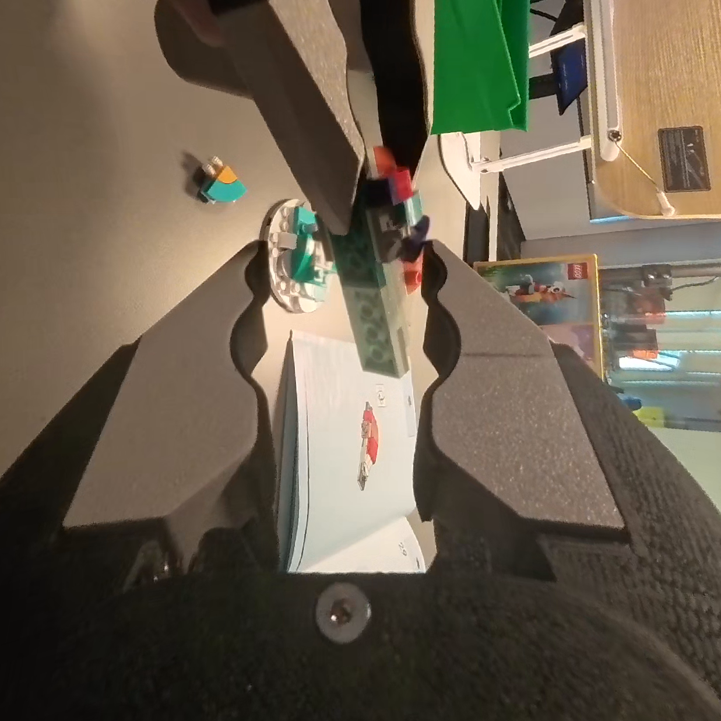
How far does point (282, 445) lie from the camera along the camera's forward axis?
0.26 meters

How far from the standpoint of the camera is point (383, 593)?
0.186ft

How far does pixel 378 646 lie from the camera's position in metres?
0.05

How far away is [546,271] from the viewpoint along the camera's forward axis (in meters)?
0.55

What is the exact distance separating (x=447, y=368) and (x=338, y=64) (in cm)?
7.4

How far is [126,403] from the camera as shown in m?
0.08

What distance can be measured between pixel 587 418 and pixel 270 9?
0.10 metres

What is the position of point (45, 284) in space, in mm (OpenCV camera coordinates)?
(-99, -26, 142)

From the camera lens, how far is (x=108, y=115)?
15.3cm

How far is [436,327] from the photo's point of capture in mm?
109

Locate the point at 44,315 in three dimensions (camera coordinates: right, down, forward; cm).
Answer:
(-9.9, -1.6, 14.2)

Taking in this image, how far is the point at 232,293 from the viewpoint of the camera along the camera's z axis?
4.17 inches

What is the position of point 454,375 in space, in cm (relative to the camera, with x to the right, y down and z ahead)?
(1.7, 0.1, 8.8)

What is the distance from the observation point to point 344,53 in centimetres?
10.0
